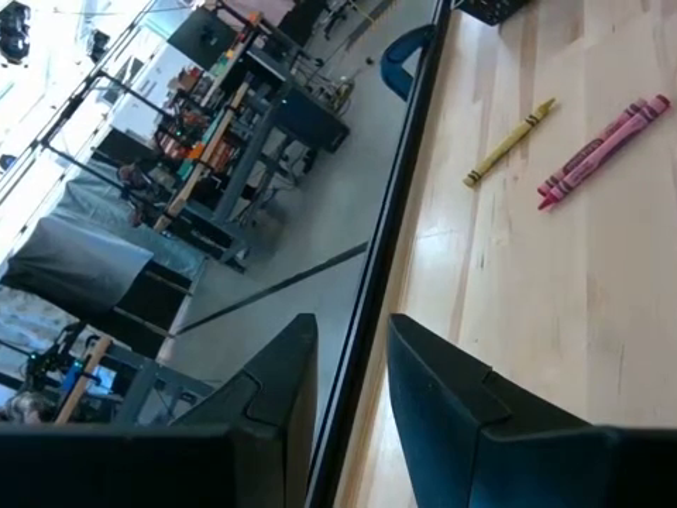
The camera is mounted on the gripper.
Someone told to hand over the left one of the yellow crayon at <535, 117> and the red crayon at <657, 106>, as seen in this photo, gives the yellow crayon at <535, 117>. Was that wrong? no
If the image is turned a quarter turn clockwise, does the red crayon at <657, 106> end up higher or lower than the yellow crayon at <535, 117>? lower
